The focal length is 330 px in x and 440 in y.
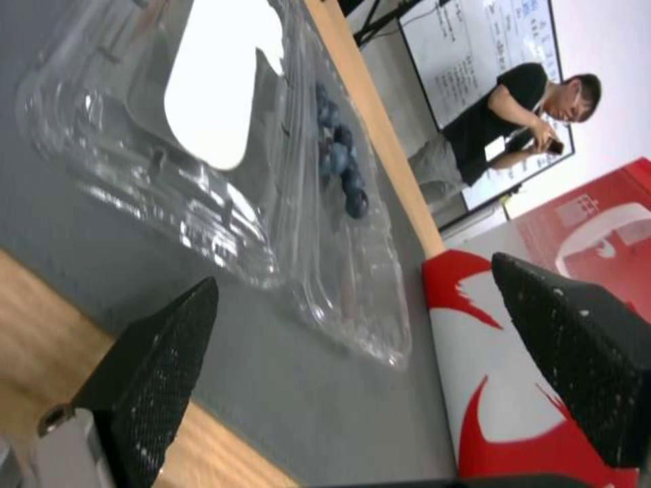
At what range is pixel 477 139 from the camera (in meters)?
2.027

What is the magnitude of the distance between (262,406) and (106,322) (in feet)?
0.208

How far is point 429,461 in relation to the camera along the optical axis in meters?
0.281

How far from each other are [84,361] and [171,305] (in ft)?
0.076

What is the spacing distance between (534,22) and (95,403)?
2959 millimetres

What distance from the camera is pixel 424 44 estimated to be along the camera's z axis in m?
2.375

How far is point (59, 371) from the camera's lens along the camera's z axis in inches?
3.15

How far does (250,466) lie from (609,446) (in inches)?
4.14

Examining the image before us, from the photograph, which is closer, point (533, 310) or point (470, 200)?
point (533, 310)

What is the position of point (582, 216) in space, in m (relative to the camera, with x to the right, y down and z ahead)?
(0.309, -0.033, 0.386)

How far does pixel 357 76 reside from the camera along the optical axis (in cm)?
53.3

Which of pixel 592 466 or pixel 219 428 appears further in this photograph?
pixel 592 466

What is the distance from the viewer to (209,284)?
112 millimetres

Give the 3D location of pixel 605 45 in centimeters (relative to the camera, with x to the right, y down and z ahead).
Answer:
(203.7, -112.8, 233.2)

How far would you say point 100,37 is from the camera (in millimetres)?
119

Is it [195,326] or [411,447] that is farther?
[411,447]

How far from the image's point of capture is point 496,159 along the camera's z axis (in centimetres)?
216.7

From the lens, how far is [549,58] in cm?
238.4

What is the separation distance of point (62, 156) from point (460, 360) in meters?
0.405

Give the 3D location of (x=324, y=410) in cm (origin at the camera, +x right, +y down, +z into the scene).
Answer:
(0.1, 6.1, 16.9)

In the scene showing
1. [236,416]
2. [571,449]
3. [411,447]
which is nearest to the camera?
[236,416]

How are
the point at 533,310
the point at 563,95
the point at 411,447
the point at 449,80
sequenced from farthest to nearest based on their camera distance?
1. the point at 449,80
2. the point at 563,95
3. the point at 411,447
4. the point at 533,310

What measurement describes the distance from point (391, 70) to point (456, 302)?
2620 mm
